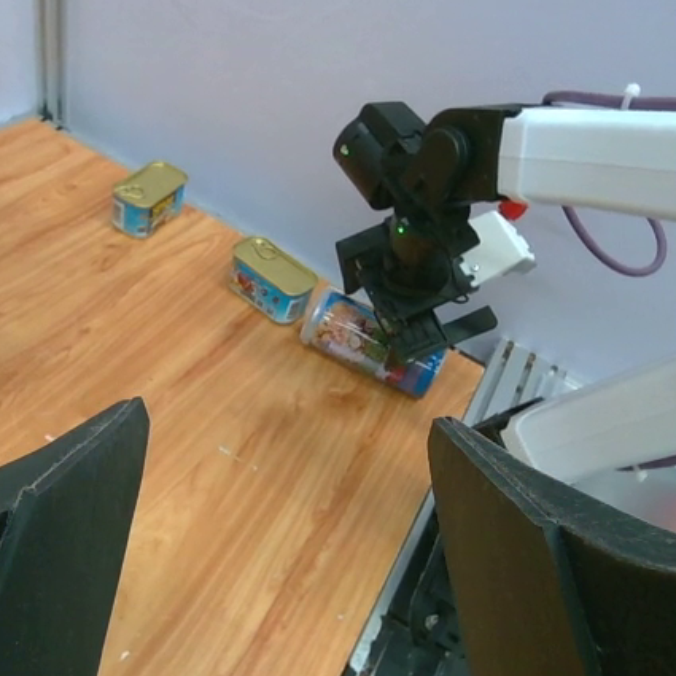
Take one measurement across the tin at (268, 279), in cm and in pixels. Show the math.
Actual span ≈ 6.7 cm
Edges: (252, 303), (286, 255)
Span in the image = √((286 - 252)² + (303 - 255)²) = 59 px
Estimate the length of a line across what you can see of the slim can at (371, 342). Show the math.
Actual span ≈ 14.3 cm
Edges: (311, 311), (435, 376)
Span in the image = √((435 - 311)² + (376 - 311)²) = 140 px
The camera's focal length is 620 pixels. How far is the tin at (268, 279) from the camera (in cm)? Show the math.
Distance from the camera = focal length · actual span / span in the image = 620 · 6.7 / 59 = 70.4 cm
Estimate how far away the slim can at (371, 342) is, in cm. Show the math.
Distance from the camera = focal length · actual span / span in the image = 620 · 14.3 / 140 = 63.3 cm
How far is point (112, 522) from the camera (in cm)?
12.1
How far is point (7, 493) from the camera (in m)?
0.088
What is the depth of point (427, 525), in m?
0.564
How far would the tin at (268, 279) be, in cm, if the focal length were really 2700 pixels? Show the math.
Distance from the camera = focal length · actual span / span in the image = 2700 · 6.7 / 59 = 306.6 cm
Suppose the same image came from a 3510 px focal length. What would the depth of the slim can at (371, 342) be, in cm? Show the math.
Distance from the camera = focal length · actual span / span in the image = 3510 · 14.3 / 140 = 358.5 cm
